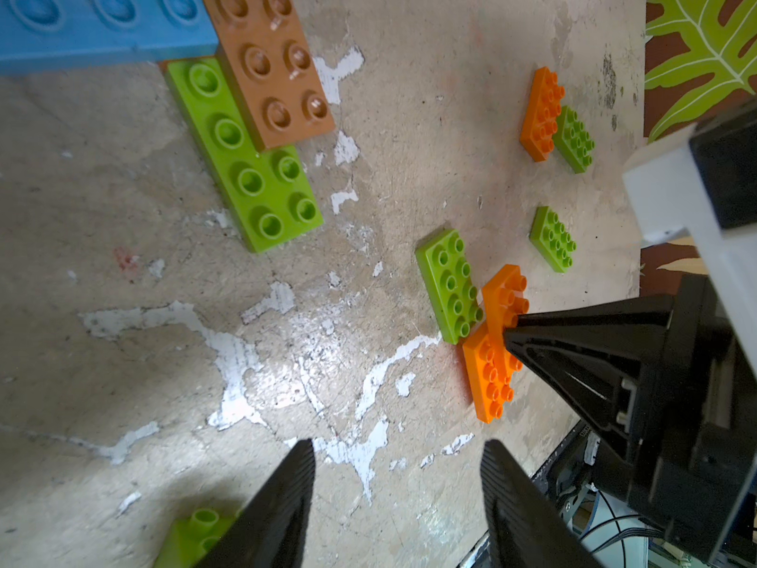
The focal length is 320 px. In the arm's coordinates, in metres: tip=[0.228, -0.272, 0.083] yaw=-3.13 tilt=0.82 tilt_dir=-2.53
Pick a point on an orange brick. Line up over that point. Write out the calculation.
Orange brick: pixel (540, 125)
Where the gripper would land: (301, 388)
Gap right in the image ~ 0.198 m
Gap up in the image ~ 0.160 m
Image right, in the arm's axes = (cos(yaw), sin(yaw)) = (cos(-3.13), sin(-3.13)) = (-1.000, -0.012)
Image up, in the arm's axes = (-sin(yaw), cos(yaw)) = (0.012, -1.000)
Move = gap right * image right + gap up * image up = 0.198 * (-1.000, -0.012) + 0.160 * (0.012, -1.000) = (-0.196, -0.162) m
Goal = tip + move = (0.228, -0.272) + (-0.196, -0.162) = (0.032, -0.434) m
Distance to move = sqrt((-0.196)**2 + (-0.162)**2) = 0.254 m
Lined up to begin with (within 0.02 m)? 0.254 >= 0.02, so no
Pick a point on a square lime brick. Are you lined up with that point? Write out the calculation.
Square lime brick: pixel (262, 180)
Where the gripper would land: (301, 388)
Gap right in the image ~ -0.021 m
Gap up in the image ~ 0.083 m
Image right, in the arm's axes = (cos(yaw), sin(yaw)) = (cos(-3.13), sin(-3.13)) = (-1.000, -0.012)
Image up, in the arm's axes = (-sin(yaw), cos(yaw)) = (0.012, -1.000)
Move = gap right * image right + gap up * image up = -0.021 * (-1.000, -0.012) + 0.083 * (0.012, -1.000) = (0.022, -0.083) m
Goal = tip + move = (0.228, -0.272) + (0.022, -0.083) = (0.250, -0.355) m
Distance to move = sqrt(0.022**2 + (-0.083)**2) = 0.086 m
Lined up (within 0.02 m)? 0.086 >= 0.02, so no
